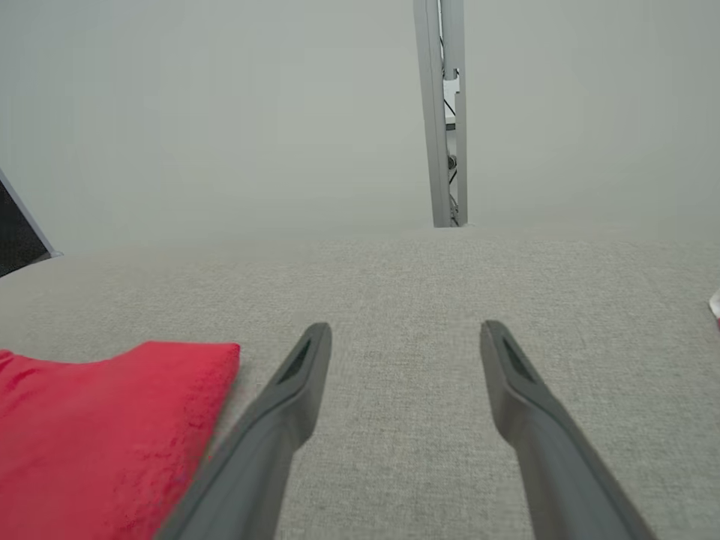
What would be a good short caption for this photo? Gripper over a grey fabric surface
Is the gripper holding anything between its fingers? No, there is nothing between the fingers.
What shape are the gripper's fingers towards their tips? Tapered and narrow
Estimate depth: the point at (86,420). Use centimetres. Looks like 19.8 centimeters.
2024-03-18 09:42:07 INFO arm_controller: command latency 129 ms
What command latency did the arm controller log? The arm controller logged a command latency of 129 ms.
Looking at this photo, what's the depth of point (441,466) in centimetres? Estimated at 16.9 centimeters.
